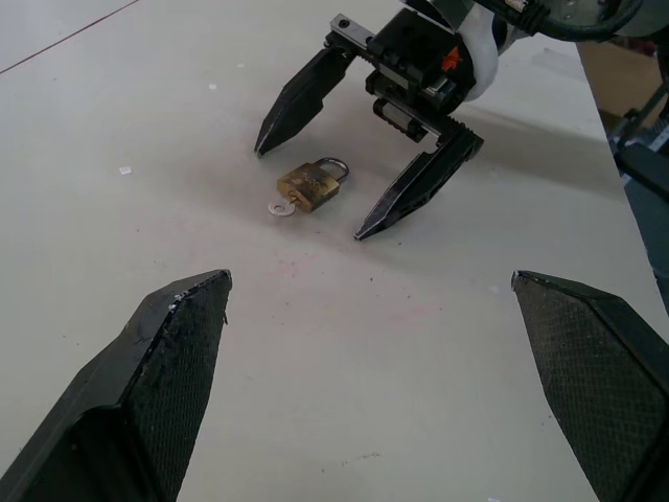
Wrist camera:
In the actual world, the padlock at x=314, y=185 is how far from the spot at x=554, y=319 (cm)? Just the number.
14

Depth ordering question: the padlock at x=314, y=185 in front of the spot at x=667, y=468 relative to the camera?
No

please estimate depth for the spot at x=554, y=319
In cm, please. Just the number.
8

How far away does the spot at x=384, y=337 sit from the point where this was shot (cm)? Just the number.
16

Need depth of the spot at x=421, y=180 from the camera. In cm, please. Just the number.
19

How far from the camera would you say the spot at x=301, y=153 is (cm)? Just the number.
23

